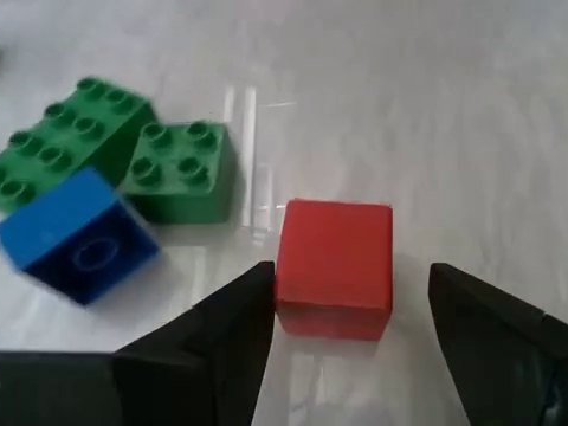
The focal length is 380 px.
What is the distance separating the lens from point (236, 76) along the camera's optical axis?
0.612ft

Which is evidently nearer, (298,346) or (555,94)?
(298,346)

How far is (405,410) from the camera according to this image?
0.338ft

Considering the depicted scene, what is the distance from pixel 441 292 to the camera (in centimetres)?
9.3

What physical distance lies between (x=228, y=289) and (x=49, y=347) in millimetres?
76

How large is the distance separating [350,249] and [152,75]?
0.149 metres

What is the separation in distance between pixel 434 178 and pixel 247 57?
0.366 ft

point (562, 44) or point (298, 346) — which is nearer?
point (298, 346)

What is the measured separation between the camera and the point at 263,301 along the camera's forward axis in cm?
8.9

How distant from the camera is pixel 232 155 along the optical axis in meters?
0.149

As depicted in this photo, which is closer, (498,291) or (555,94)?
(498,291)

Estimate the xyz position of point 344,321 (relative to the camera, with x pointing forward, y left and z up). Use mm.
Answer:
(100, -16, -29)

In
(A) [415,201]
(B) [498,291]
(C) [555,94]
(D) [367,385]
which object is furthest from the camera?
(C) [555,94]

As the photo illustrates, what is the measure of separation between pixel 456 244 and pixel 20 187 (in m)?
0.148

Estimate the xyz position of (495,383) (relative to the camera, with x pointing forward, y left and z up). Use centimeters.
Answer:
(7.0, -4.1, -3.3)

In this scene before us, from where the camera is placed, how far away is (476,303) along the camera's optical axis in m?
0.076

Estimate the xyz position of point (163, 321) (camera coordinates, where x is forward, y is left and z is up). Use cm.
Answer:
(12.4, 3.8, -3.5)

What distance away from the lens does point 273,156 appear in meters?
0.157

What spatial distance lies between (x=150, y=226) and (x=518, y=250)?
0.130m

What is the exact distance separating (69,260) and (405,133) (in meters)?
0.129

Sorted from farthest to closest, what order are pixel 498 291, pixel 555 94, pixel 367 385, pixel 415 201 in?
pixel 555 94, pixel 415 201, pixel 367 385, pixel 498 291

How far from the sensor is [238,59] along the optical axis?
0.194m

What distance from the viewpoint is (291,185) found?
14.8cm
